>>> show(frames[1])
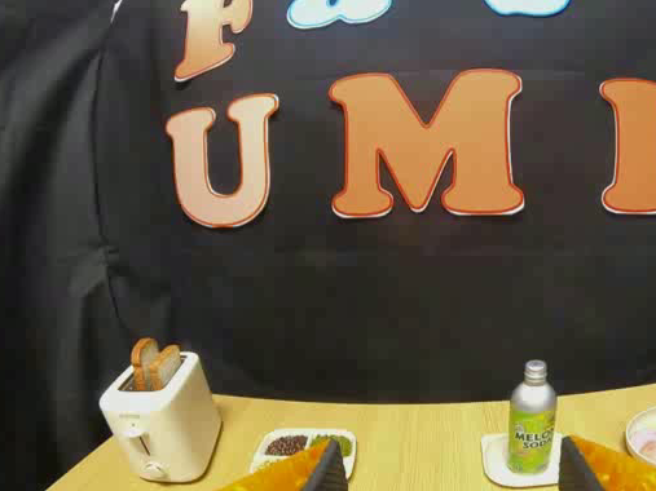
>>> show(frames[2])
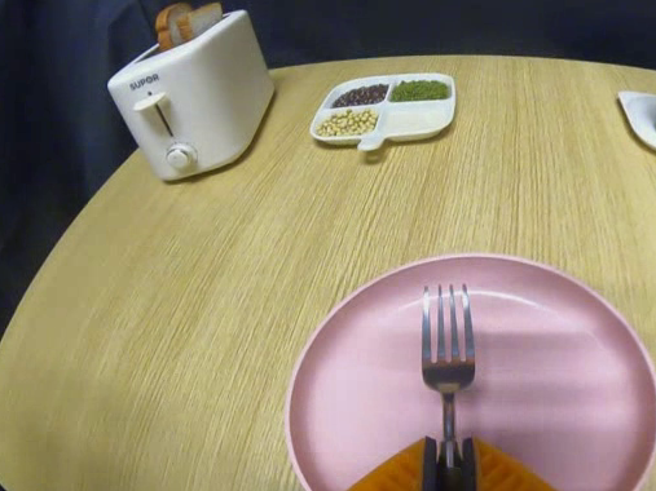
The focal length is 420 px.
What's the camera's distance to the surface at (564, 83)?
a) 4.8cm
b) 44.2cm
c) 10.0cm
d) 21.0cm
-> b
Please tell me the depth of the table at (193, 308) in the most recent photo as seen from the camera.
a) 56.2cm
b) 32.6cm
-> b
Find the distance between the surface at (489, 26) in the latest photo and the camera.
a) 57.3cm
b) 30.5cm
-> a
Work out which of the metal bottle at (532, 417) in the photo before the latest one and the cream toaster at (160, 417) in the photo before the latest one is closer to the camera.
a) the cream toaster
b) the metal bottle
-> b
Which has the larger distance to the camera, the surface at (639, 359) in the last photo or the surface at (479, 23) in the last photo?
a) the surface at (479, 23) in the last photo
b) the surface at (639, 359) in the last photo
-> a
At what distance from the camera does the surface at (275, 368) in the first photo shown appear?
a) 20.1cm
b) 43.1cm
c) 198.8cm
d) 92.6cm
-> d
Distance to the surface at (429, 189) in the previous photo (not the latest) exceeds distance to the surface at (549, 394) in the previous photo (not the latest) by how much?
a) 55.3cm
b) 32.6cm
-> b
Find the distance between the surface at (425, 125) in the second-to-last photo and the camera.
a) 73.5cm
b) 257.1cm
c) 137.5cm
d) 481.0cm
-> a
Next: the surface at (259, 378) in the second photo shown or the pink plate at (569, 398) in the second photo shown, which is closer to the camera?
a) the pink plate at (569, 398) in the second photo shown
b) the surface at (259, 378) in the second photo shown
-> a
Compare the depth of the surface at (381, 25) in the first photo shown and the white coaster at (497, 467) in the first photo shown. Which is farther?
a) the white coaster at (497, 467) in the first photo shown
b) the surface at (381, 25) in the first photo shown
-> b
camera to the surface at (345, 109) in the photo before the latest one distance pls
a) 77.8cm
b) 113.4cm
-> a
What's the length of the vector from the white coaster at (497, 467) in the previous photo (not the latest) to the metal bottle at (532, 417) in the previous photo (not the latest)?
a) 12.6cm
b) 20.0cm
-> a
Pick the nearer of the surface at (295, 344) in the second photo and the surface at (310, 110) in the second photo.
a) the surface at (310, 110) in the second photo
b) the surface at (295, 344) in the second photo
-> b
